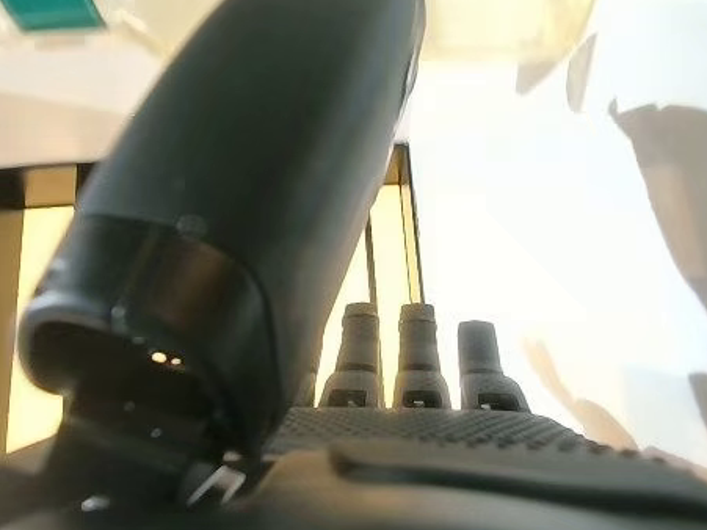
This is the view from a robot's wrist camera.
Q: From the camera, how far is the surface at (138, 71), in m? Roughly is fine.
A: 0.48 metres
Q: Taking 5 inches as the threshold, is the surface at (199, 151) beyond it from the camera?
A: no
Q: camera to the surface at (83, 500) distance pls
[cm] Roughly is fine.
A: 5 centimetres
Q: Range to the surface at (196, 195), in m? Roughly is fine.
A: 0.06 metres
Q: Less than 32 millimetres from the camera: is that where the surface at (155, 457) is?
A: no
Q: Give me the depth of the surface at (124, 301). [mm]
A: 50 millimetres
